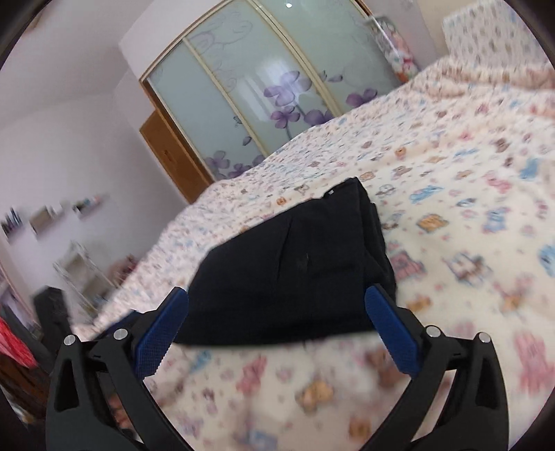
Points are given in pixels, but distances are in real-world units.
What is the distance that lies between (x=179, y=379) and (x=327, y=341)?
0.705ft

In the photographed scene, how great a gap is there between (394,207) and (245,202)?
0.565 m

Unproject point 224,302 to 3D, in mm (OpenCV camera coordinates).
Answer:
(-66, 94, 247)

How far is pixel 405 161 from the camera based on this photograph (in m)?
0.333

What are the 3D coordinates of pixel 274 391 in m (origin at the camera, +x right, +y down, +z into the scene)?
(-0.003, 0.151, 0.152)

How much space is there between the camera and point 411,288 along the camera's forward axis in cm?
15.6

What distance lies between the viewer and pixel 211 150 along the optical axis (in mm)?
2285

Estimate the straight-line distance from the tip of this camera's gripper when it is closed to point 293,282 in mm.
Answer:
84

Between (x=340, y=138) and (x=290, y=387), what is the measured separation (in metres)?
0.781

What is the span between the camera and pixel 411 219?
22.2cm

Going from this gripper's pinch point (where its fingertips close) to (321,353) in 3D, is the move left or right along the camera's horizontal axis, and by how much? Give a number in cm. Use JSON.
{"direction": "right", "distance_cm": 3.8}

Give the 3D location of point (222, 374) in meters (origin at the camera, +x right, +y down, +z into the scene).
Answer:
(-0.064, 0.171, 0.199)

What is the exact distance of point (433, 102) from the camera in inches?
19.25

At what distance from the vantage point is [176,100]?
1.994 meters

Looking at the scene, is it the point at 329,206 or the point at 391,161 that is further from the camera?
the point at 391,161

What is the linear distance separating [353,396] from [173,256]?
2.412 ft

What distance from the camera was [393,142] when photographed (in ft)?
1.372

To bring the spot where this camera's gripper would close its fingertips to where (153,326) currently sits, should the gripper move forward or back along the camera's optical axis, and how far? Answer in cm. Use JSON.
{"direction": "back", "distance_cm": 5.8}

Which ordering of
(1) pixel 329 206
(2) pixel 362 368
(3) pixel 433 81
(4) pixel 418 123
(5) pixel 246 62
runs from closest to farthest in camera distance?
(2) pixel 362 368 < (1) pixel 329 206 < (4) pixel 418 123 < (3) pixel 433 81 < (5) pixel 246 62

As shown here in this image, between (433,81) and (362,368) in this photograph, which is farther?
(433,81)

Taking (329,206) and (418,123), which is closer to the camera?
(329,206)

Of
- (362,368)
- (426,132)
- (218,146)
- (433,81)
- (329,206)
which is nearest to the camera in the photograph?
(362,368)

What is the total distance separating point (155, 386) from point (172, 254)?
56.2cm

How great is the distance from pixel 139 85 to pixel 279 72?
2.411m

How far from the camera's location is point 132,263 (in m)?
1.938

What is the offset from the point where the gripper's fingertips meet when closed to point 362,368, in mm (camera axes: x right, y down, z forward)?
(64, 73, 0)

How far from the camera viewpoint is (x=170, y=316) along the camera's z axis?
87 mm
